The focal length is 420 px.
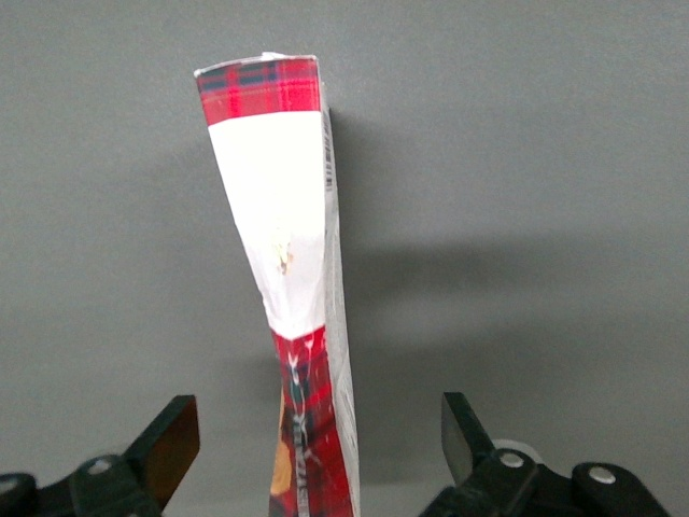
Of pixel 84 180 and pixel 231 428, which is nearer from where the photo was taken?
pixel 84 180

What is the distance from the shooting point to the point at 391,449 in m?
0.269

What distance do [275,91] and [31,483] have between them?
12.1 centimetres

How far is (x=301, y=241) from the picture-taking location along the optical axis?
0.138 metres

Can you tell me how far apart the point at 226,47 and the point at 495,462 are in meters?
0.233

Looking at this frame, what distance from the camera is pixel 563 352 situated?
0.832ft

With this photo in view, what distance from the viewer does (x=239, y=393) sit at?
26.4 cm

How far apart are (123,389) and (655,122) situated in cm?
35.3

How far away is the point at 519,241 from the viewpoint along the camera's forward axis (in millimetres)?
242

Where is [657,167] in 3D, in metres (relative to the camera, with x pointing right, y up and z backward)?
(0.174, 0.054, -0.232)

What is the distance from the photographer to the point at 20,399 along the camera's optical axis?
0.884 feet

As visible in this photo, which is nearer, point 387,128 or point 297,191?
point 297,191

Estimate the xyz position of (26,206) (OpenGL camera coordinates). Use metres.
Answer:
(-0.191, 0.034, -0.246)

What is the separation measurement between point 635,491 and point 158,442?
11.9cm

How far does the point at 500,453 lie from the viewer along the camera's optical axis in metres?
0.106

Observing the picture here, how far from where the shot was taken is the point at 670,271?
0.243 m

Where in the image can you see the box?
[275,206]

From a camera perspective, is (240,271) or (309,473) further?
(240,271)
